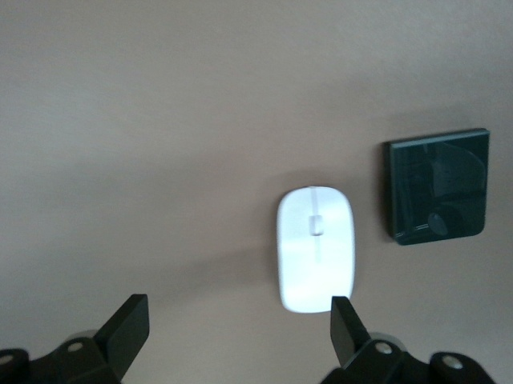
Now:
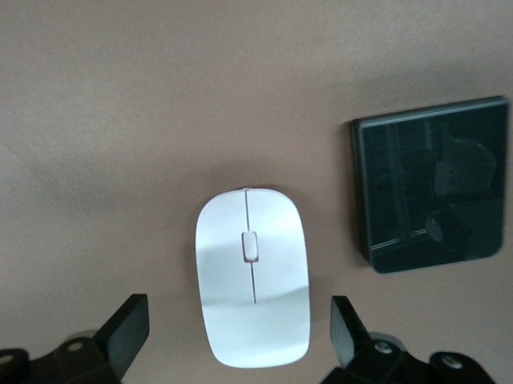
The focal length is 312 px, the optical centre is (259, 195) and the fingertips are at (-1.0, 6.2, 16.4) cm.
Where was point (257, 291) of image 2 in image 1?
[320, 254]
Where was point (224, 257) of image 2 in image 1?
[299, 231]
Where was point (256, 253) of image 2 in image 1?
[321, 229]
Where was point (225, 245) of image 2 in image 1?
[299, 223]
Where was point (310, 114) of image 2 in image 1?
[356, 137]
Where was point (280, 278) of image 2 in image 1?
[336, 246]
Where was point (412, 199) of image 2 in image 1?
[422, 196]
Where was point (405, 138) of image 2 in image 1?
[420, 155]
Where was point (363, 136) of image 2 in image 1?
[393, 154]
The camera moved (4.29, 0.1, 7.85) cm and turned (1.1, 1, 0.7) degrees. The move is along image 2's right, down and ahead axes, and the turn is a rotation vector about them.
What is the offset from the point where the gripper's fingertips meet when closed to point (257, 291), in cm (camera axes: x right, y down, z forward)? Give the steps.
Match in image 1: (320, 254)
Lens distortion: small
Corrected for the turn = (320, 254) rotated by (-1.1, -1, -0.7) degrees = (315, 259)
Parallax in x = 315 − 257 = 58 px
Pixels from centre = 315 − 259 = 56 px
Depth = (focal length × move right − pixels from centre × move ahead) ÷ parallax = (312 × 4.29 − 56 × 7.85) ÷ 58 = (1338.48 − 439.6) ÷ 58 = 898.88 ÷ 58 = 15.5 cm
Right of the camera = (x − centre x) × depth ÷ focal length = (257 − 259) × 15.5 ÷ 312 = -0.1 cm
Down from the camera = (y − centre y) × depth ÷ focal length = (291 − 195) × 15.5 ÷ 312 = 4.8 cm
Offset = (right, down, depth) − fingertips = (-0.1, 4.8, 15.5) − (-1.0, 6.2, 16.4) = (0.9, -1.4, -0.9) cm
Between the fingers? maybe
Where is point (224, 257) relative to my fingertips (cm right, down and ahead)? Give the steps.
Match in image 1: (299, 231)
Lens distortion: small
Corrected for the turn = (299, 231) rotated by (-1.1, -1, -0.7) degrees = (294, 237)
Parallax in x = 294 − 224 = 70 px
Pixels from centre = 294 − 259 = 35 px
Depth = (focal length × move right − pixels from centre × move ahead) ÷ parallax = (312 × 4.29 − 35 × 7.85) ÷ 70 = (1338.48 − 274.75) ÷ 70 = 1063.73 ÷ 70 = 15.2 cm
Right of the camera = (x − centre x) × depth ÷ focal length = (224 − 259) × 15.2 ÷ 312 = -1.7 cm
Down from the camera = (y − centre y) × depth ÷ focal length = (257 − 195) × 15.2 ÷ 312 = 3.0 cm
Offset = (right, down, depth) − fingertips = (-1.7, 3.0, 15.2) − (-1.0, 6.2, 16.4) = (-0.7, -3.2, -1.2) cm
Between the fingers? no
